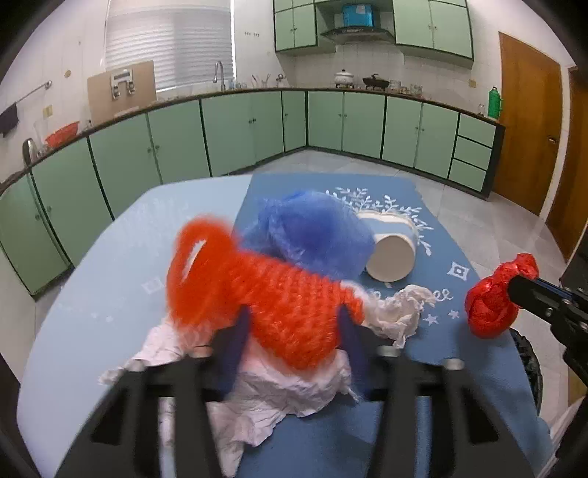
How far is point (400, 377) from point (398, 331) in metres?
0.088

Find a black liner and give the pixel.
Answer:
(529,360)

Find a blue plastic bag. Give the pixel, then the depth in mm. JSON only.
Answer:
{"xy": [316, 235], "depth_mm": 174}

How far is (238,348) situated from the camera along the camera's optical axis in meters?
0.086

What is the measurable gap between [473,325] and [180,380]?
0.173m

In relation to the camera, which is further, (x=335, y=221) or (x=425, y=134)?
(x=425, y=134)

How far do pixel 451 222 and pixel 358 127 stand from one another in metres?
1.400

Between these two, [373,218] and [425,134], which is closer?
[373,218]

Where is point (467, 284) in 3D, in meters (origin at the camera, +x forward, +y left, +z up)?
(0.192, -0.190, -0.037)

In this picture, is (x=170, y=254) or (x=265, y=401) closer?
(x=265, y=401)

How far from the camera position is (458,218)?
1253 millimetres

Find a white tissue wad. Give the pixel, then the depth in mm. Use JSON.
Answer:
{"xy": [401, 313], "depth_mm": 141}

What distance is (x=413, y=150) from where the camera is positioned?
1.783m

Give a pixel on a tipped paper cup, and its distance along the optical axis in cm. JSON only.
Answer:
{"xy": [391, 254], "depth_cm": 19.2}

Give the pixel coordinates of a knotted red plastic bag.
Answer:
(493, 305)

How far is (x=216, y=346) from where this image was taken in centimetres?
7.7

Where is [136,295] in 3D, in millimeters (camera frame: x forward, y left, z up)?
(200, 174, -50)

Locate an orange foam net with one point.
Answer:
[279,305]

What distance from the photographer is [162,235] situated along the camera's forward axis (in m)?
0.286

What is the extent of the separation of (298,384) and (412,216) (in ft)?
0.938

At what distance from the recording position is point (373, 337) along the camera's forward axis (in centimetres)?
8.4

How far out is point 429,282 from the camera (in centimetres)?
20.1

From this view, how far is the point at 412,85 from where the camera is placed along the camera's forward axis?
148.9 cm
